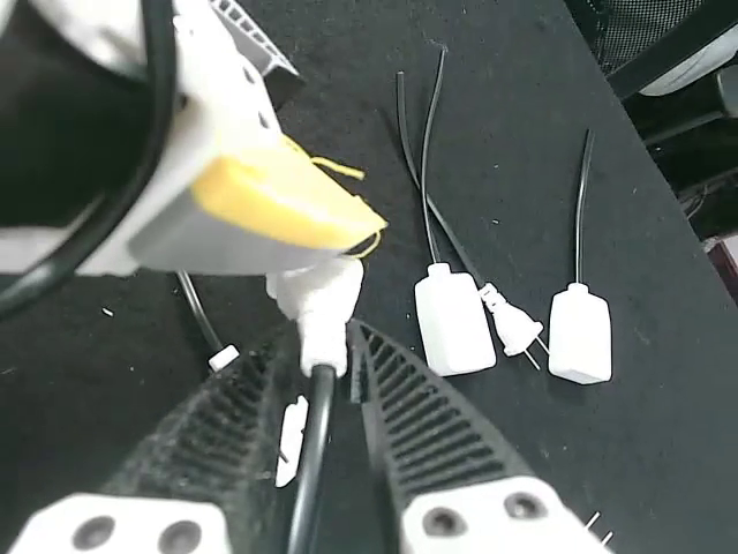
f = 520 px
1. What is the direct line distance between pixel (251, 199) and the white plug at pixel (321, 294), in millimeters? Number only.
50
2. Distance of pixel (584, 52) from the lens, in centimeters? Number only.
39.3
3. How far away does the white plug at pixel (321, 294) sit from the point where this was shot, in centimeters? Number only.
13.1
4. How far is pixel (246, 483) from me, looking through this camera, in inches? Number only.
3.3
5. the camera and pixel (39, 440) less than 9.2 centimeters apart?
no
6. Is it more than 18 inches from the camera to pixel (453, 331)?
no
